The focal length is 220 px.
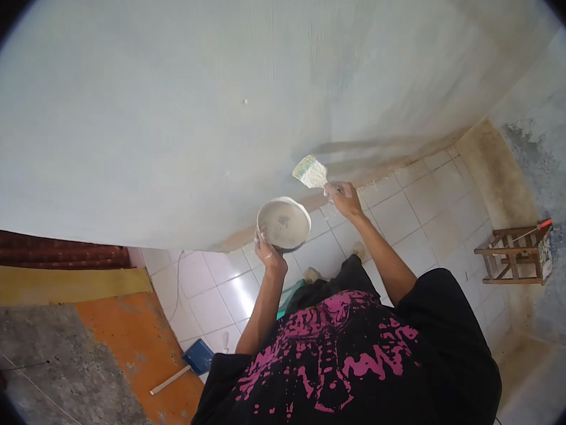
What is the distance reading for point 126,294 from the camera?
111.9 cm

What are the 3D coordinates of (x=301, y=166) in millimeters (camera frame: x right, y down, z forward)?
(47, -118, 552)

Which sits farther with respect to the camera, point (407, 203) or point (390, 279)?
point (407, 203)

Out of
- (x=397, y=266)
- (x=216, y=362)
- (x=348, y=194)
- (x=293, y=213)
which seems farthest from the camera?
(x=293, y=213)

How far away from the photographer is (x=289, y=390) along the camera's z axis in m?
0.191

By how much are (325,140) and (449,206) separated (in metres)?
1.247

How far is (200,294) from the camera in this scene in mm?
1404

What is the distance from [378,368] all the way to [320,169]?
1.520 ft

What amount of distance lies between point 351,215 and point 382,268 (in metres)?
0.145

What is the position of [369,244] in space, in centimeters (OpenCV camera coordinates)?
(19.1, 7.1, 45.2)

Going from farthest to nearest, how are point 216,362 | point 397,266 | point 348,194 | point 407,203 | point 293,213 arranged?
point 407,203 > point 293,213 > point 348,194 > point 397,266 > point 216,362

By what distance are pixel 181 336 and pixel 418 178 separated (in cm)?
209.0

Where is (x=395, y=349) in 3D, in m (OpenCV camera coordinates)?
(0.142, 0.172, 0.208)

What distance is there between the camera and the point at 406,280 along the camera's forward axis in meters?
0.387

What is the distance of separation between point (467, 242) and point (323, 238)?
1113 mm

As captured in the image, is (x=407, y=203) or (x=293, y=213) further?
(x=407, y=203)

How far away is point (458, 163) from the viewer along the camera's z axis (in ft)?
4.152

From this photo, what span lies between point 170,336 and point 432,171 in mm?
2300

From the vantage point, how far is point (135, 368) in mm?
791

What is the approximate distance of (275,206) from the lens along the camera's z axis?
0.634 meters

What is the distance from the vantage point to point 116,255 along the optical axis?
129.3 centimetres

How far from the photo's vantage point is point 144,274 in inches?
54.73
